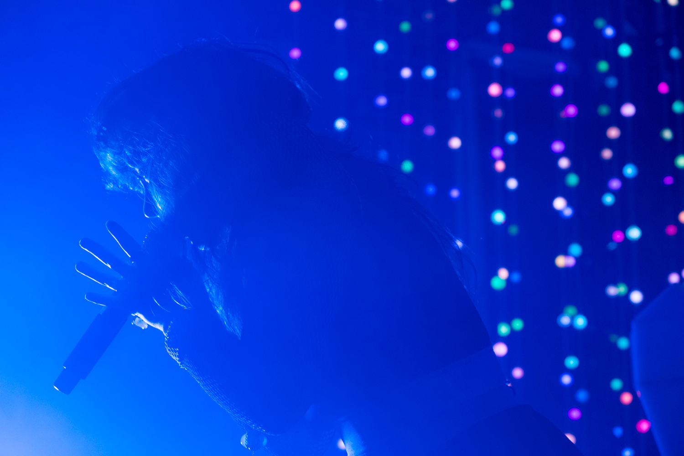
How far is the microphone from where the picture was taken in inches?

About 21.2 in

